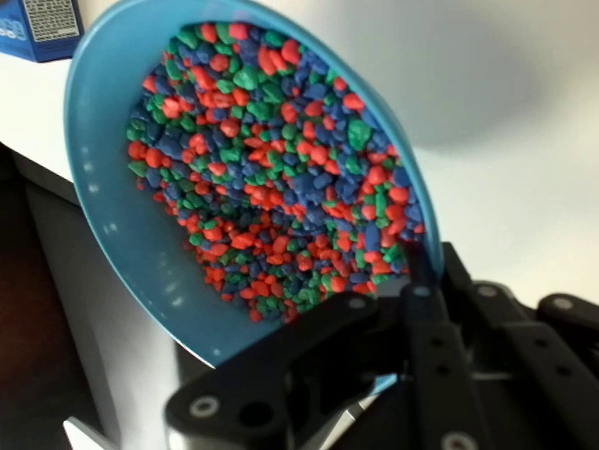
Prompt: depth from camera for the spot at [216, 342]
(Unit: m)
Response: 0.232 m.

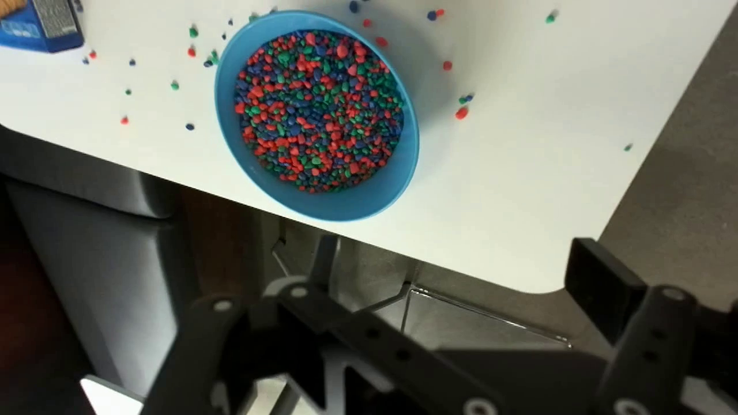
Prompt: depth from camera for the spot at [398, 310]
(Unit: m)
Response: 1.646 m.

